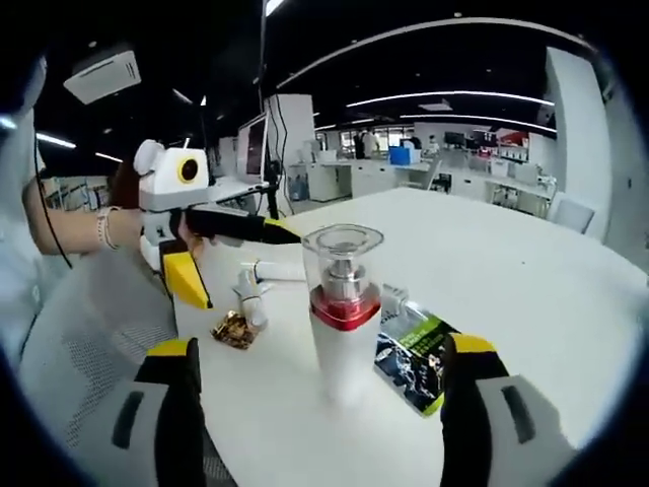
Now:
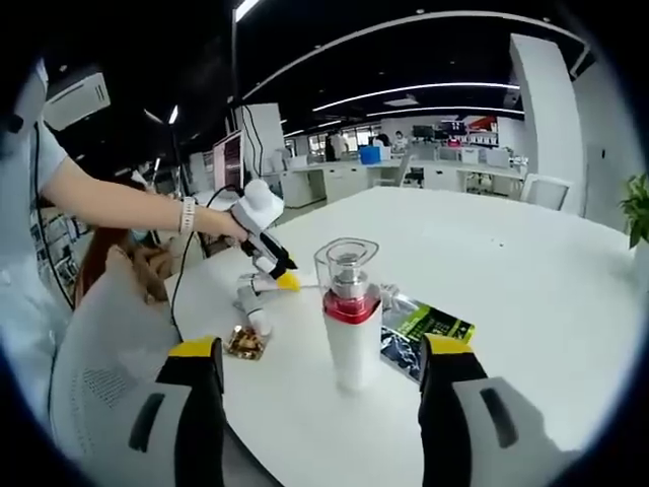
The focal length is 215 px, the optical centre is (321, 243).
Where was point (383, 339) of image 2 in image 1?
[382, 349]
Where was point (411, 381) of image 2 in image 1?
[404, 402]
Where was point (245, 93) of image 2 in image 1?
[279, 83]
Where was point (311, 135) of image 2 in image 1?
[343, 131]
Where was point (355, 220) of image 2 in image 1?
[375, 218]
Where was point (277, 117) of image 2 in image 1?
[310, 109]
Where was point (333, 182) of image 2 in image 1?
[360, 179]
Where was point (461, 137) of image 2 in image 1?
[492, 149]
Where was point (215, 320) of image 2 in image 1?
[213, 301]
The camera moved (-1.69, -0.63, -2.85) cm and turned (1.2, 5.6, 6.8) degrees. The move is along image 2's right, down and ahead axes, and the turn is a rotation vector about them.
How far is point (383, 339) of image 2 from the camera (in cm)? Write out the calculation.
Same point in image 1: (382, 349)
Lens distortion: too large to triangulate
Depth ≈ 24.7 cm
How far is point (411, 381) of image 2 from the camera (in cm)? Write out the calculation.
Same point in image 1: (404, 402)
Lens distortion: too large to triangulate
Depth ≈ 18.5 cm
